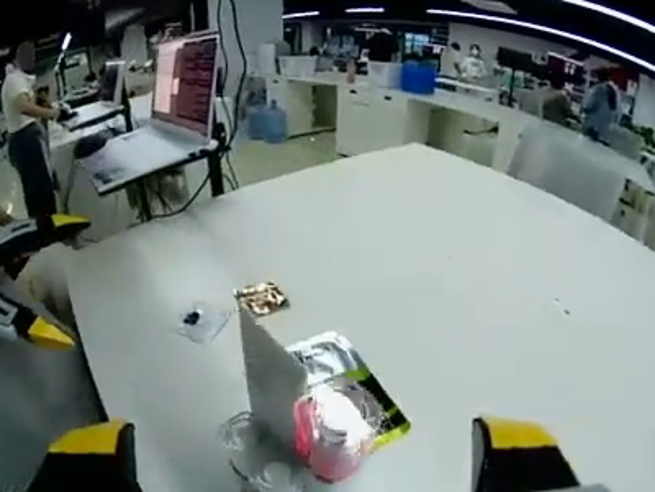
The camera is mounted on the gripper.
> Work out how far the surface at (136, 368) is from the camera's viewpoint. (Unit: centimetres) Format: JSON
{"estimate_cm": 34.6}
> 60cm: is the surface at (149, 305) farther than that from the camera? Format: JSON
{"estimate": false}
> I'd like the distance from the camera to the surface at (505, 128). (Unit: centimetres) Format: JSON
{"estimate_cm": 205.1}
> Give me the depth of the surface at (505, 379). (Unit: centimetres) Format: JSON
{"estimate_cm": 35.3}
